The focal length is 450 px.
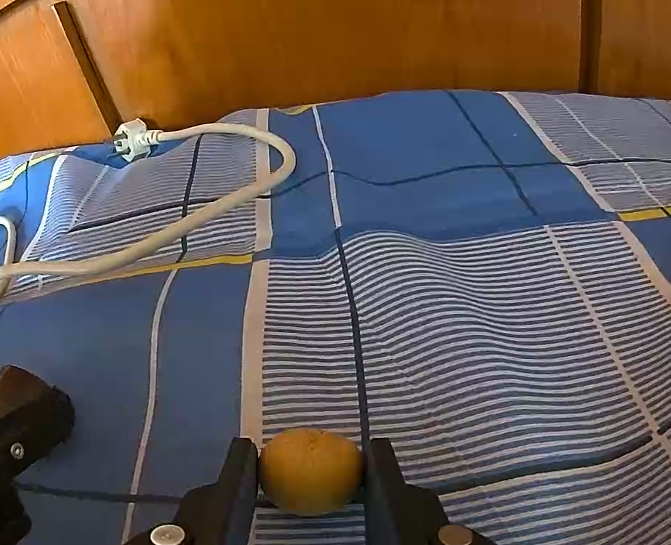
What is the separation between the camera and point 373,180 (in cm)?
22.1

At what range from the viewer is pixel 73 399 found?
5.93 inches

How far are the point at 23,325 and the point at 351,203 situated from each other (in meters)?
0.17

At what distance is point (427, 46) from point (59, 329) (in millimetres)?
299

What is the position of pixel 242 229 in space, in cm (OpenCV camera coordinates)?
(-4.4, -2.1, 21.1)

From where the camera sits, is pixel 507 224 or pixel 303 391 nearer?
pixel 303 391

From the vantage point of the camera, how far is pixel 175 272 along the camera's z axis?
0.19m

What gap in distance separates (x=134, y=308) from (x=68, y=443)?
65 mm

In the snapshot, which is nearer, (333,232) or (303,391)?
(303,391)

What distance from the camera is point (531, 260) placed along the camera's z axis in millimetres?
172

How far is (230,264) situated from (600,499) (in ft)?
0.55

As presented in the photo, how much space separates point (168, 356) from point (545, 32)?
0.34m

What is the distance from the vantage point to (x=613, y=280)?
0.16 meters

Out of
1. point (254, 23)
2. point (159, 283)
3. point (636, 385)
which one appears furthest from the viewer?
point (254, 23)

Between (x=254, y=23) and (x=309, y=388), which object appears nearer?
(x=309, y=388)

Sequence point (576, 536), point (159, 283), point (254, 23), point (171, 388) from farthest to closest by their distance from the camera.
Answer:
point (254, 23) > point (159, 283) > point (171, 388) > point (576, 536)

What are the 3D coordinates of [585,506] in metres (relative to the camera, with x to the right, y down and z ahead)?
(0.072, 0.063, 0.099)

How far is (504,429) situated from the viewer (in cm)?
12.2

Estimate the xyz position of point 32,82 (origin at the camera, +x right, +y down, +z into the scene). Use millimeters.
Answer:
(-239, -165, 278)

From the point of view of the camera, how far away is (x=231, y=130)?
266 mm

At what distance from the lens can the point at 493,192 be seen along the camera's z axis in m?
0.21

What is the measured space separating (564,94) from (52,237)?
37.4cm

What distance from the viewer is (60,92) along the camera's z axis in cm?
29.0
